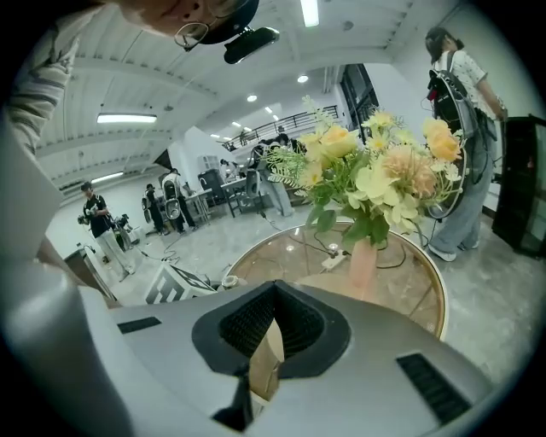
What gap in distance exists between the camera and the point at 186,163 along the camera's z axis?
293.3cm

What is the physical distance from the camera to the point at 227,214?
3.28m

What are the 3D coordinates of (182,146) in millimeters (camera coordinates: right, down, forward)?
(-2486, -1929, 2796)

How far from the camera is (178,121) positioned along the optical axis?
7.741 feet

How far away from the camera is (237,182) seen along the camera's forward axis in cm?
247.8

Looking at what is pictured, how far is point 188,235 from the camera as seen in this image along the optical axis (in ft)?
8.48

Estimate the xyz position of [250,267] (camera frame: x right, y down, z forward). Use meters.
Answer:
(-0.092, 0.194, 0.478)

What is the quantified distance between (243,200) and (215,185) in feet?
3.54

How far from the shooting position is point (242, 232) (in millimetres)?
1929

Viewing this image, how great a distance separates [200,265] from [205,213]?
6.943 ft

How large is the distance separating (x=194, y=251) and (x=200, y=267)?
59.7cm

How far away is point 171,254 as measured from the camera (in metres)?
1.81

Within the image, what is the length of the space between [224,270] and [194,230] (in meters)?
2.20

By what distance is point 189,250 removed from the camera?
70.91 inches

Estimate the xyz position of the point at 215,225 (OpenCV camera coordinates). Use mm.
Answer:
(-1272, 176, 2654)

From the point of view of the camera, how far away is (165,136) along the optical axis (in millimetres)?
2642

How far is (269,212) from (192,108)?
298.4 centimetres
